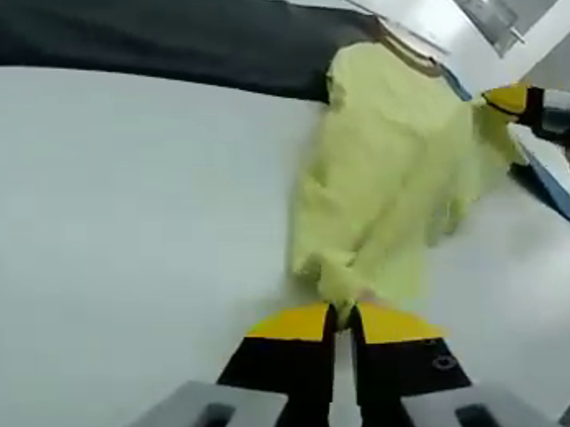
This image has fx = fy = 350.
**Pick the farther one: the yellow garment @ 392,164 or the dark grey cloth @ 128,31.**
It would be the yellow garment.

